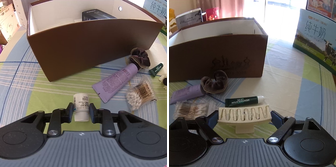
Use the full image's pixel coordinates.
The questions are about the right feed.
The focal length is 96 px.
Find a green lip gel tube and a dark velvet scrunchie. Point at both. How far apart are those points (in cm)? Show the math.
Green lip gel tube: pixel (244, 101), depth ≈ 19.4 cm
Dark velvet scrunchie: pixel (214, 83), depth ≈ 19.5 cm
Gap in the image plane ≈ 7.2 cm
Depth gap = 19.5 − 19.4 = 0.1 cm
Straight-line distance = √(gap in the image plane² + depth gap²) = √(7.2² + 0.1²) = 7.2 cm
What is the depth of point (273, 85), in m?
0.237
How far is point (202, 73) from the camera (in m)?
0.234
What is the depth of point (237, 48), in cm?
18.5
